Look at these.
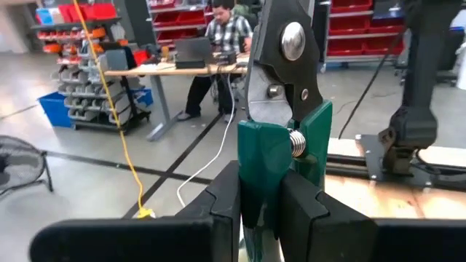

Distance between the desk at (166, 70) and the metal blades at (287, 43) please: 2.13 m
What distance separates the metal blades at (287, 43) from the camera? 0.09 m
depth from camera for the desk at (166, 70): 2.07 m
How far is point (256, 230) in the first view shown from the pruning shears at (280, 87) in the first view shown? 0.06 m
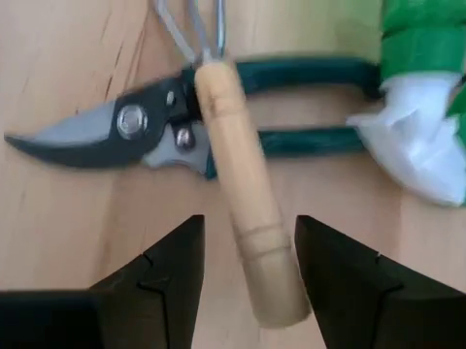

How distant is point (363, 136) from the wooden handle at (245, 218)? 0.06 m
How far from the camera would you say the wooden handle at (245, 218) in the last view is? 0.10 m
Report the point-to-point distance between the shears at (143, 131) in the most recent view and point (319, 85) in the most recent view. 0.09 m
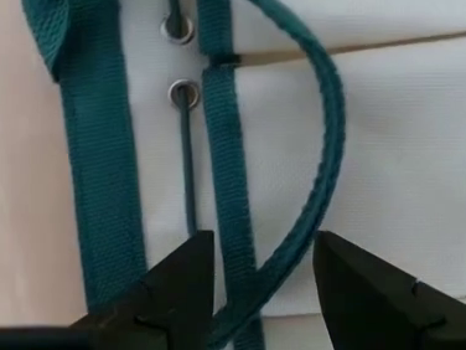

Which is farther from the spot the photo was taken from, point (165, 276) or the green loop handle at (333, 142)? the green loop handle at (333, 142)
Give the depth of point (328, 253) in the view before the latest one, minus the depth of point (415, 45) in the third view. -0.04 m
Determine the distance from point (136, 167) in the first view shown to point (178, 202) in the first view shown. 0.67 m
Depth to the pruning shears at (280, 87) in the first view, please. 0.10 m
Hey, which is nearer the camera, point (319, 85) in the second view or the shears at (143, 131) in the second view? the shears at (143, 131) in the second view
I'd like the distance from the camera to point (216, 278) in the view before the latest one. 0.14 m
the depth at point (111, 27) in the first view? 2.37 m
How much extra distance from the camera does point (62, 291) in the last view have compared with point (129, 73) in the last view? 0.03 m
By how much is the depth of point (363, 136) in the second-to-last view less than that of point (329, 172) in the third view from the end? 0.48 m
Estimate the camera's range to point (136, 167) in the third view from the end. 2.18 m
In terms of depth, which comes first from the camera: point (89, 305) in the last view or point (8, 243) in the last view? point (89, 305) in the last view
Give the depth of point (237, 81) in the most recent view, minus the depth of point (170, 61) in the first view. -2.21 m
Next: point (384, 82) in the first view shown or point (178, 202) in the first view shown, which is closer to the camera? point (178, 202) in the first view shown
